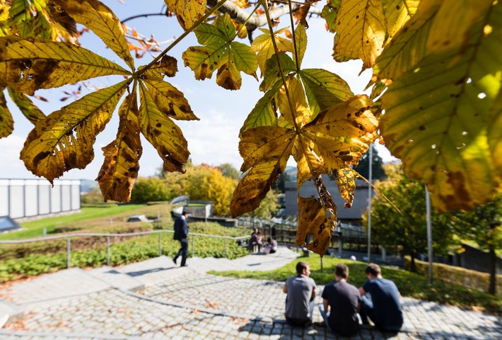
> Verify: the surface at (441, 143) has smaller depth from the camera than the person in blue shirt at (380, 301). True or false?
True.
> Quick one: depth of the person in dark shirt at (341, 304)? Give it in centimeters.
379.2
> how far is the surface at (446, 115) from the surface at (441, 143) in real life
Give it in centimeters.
7.7
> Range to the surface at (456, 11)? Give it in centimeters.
79.7
